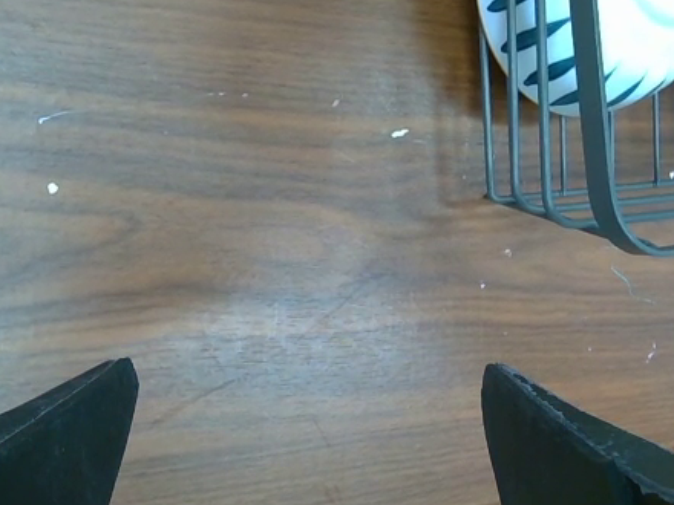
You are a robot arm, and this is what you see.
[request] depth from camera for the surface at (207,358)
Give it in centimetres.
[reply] ~26.0 centimetres
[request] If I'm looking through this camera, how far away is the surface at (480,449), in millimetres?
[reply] ~314 millimetres
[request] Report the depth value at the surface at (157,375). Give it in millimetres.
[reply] ~253 millimetres
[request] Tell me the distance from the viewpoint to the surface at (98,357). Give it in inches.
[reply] ~9.6 inches
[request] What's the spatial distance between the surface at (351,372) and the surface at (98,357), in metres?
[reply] ~0.113 metres
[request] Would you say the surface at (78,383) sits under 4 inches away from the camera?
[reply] no
